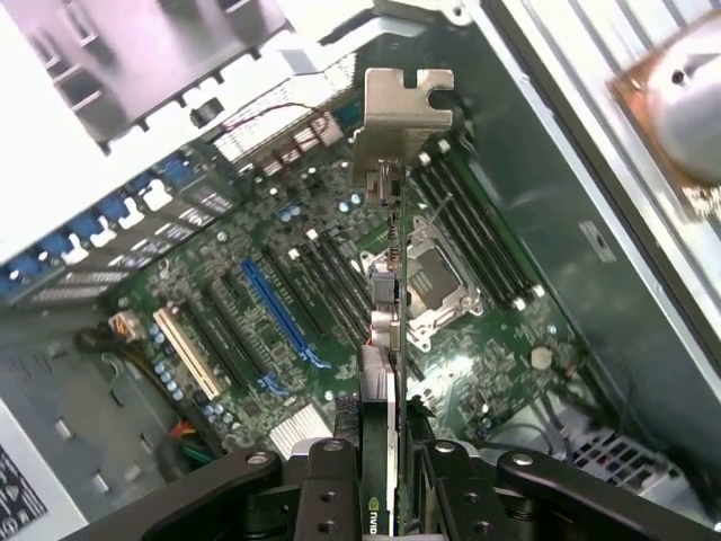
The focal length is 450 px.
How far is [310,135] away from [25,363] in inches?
9.73

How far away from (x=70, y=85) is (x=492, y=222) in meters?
0.366

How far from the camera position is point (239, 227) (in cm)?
38.1

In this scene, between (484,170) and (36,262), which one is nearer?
(36,262)

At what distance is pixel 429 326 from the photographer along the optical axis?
1.258ft

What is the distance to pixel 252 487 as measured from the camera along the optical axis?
9.3 cm

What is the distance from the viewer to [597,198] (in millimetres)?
242

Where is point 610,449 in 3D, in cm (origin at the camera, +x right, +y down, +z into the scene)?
(21.5, 14.9, 37.6)

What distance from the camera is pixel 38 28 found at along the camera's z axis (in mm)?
380

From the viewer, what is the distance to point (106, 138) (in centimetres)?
39.2

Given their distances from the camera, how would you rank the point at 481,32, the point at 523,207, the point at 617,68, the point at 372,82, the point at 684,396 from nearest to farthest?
1. the point at 372,82
2. the point at 481,32
3. the point at 684,396
4. the point at 523,207
5. the point at 617,68

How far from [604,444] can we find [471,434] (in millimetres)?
117

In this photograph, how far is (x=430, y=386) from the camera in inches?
15.24

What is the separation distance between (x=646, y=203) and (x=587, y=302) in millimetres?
160

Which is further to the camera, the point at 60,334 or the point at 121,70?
the point at 121,70

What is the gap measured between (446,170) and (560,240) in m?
0.116

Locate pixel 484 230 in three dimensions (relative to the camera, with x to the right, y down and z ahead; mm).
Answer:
(110, -40, 388)

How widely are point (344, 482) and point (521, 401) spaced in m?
0.343

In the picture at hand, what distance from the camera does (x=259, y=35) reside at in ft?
1.308

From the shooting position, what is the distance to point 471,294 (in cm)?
38.7

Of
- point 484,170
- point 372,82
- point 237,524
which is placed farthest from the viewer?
point 484,170

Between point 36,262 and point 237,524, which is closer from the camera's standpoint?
point 237,524

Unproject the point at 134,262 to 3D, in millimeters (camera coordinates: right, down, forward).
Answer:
(-177, -11, 347)
